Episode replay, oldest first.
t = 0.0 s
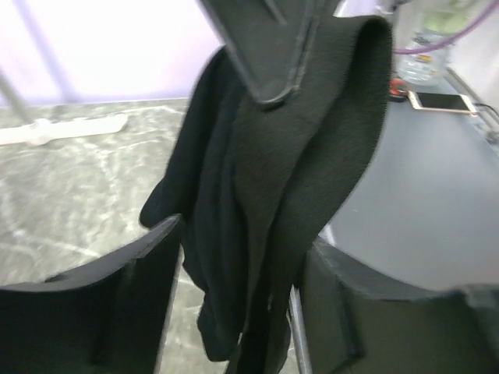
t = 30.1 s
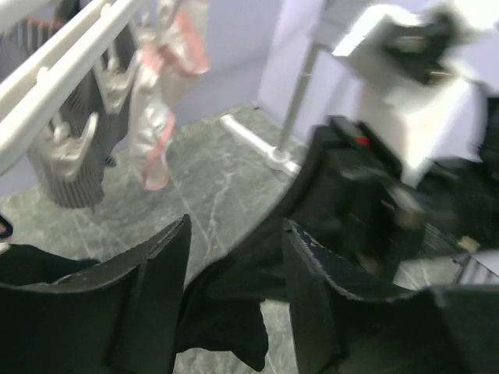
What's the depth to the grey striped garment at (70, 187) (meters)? approx. 0.376 metres
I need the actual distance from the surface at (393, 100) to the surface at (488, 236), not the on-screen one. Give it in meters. approx. 0.093 metres
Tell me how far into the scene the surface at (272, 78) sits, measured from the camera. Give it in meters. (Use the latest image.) approx. 0.881 metres
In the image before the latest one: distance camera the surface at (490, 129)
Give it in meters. approx. 0.695 metres
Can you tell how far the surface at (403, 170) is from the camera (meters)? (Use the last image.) approx. 0.131 metres
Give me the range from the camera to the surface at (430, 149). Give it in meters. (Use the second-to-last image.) approx. 0.652 metres
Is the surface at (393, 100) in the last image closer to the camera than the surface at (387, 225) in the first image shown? yes
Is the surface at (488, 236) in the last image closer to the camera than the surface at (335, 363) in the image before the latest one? no
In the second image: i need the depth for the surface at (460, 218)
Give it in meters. approx. 0.150 metres
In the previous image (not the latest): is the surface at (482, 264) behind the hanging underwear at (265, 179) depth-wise yes
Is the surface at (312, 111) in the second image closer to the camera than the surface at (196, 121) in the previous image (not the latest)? no
